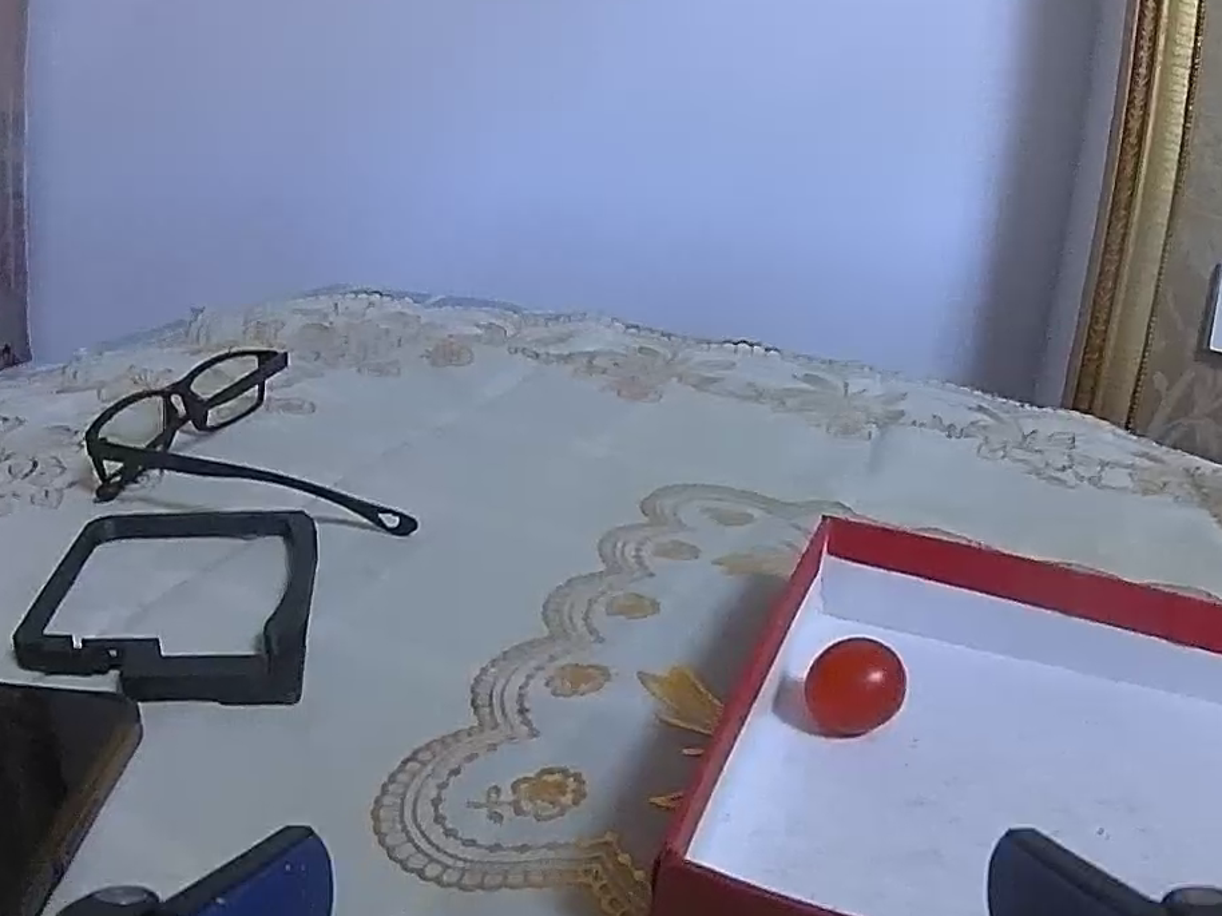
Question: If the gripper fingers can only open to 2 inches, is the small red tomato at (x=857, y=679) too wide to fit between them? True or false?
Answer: False

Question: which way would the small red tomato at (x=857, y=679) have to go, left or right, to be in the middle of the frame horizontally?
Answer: Left

